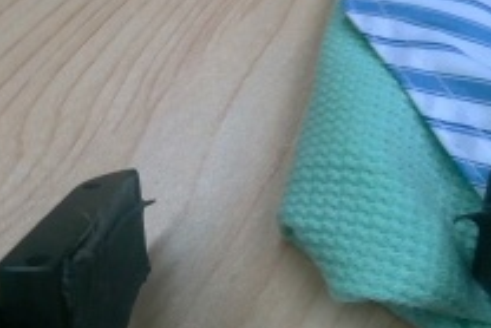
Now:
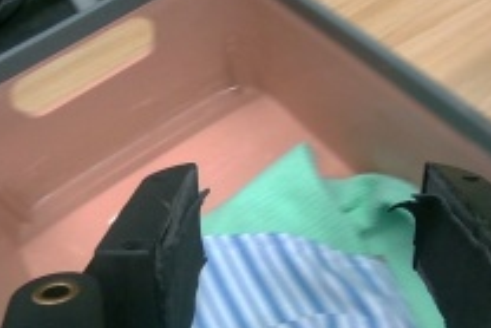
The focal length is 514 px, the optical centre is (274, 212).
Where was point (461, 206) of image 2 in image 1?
on the gripper
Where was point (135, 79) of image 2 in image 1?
out of view
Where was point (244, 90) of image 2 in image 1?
out of view
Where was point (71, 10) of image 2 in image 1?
out of view
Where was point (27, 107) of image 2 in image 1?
out of view
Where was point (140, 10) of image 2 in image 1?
out of view
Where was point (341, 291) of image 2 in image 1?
out of view
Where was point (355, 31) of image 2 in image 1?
out of view
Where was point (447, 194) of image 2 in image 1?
on the gripper
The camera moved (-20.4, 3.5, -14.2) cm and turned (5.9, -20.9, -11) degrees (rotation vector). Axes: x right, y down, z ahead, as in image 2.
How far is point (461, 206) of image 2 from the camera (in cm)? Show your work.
Match in image 1: it moves with the camera, so can't triangulate
Depth: about 9.0 cm
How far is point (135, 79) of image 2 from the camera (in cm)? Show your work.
Match in image 1: out of view, so can't triangulate
Depth: about 29.1 cm
